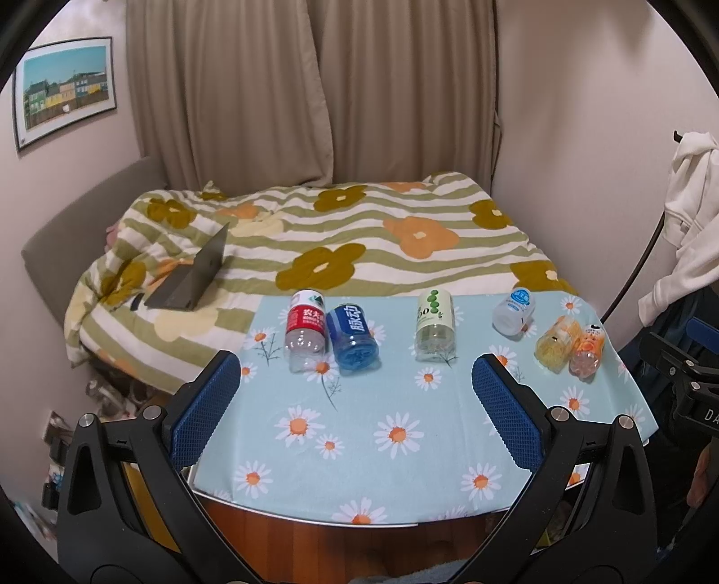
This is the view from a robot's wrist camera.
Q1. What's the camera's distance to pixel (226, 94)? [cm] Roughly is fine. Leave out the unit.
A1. 120

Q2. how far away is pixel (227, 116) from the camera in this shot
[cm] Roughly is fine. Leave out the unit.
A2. 128

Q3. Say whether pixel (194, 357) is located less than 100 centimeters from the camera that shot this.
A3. Yep

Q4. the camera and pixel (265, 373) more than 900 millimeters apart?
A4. Nope

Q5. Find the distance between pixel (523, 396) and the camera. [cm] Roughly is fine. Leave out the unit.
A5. 7

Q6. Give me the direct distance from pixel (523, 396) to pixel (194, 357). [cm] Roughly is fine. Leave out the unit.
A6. 83

